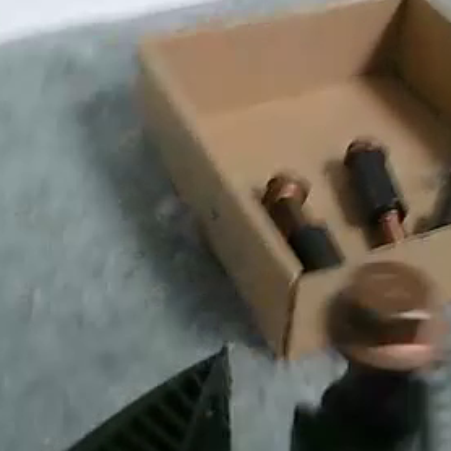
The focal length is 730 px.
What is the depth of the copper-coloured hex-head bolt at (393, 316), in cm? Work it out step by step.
Actual size ≈ 1.8 cm
Edges: (331, 316), (438, 316)
Apparent size = 438 - 331 = 107 px
Distance = focal length * actual size / apparent size = 730 * 1.8 / 107 = 12.3 cm
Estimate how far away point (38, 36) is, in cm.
41.4
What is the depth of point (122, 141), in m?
0.356
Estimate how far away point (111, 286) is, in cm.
29.3
